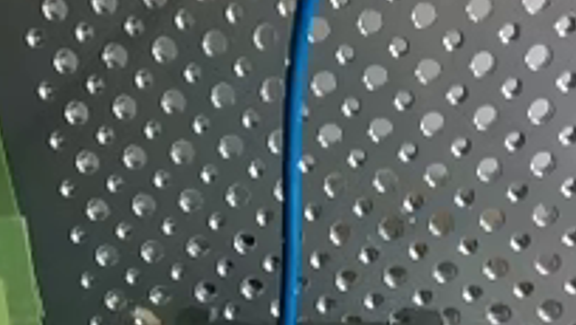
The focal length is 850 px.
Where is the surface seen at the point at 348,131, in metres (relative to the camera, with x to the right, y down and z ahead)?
(0.024, -0.012, 0.334)

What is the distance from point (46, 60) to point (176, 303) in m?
0.111

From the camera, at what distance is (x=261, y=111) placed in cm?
33.7

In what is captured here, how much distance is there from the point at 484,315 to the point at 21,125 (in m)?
0.203

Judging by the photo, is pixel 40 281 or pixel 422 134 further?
pixel 40 281

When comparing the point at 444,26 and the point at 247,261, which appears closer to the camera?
the point at 444,26

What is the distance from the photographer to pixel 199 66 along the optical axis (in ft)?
1.104

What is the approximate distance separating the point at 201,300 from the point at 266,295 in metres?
0.028

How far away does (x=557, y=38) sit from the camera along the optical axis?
0.318 m

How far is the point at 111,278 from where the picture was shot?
0.358 m

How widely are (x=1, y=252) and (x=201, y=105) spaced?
0.110 meters

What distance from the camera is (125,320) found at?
0.362m

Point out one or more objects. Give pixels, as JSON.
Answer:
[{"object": "thin blue cable", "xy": [295, 145]}]

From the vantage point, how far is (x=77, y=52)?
1.116 feet

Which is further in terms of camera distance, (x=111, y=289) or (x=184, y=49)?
(x=111, y=289)

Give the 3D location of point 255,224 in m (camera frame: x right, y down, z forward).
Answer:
(-0.013, 0.025, 0.346)

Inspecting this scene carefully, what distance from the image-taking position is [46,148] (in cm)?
35.0

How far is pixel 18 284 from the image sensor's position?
0.364 metres
